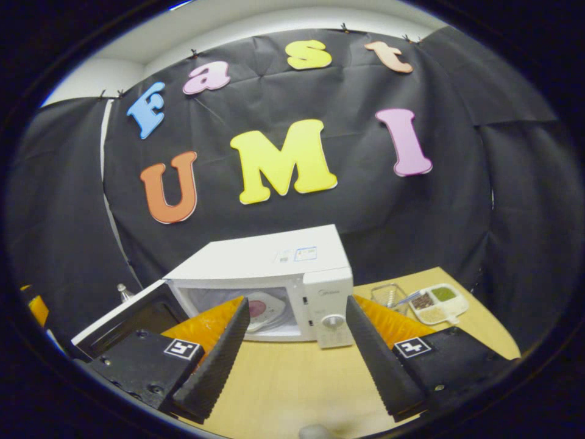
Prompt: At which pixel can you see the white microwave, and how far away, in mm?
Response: (264, 268), 372 millimeters

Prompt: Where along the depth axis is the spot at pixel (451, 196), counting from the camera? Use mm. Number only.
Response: 608

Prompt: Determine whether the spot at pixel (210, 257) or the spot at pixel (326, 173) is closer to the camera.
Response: spot at pixel (210, 257)

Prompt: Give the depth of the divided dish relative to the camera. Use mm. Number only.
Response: 374

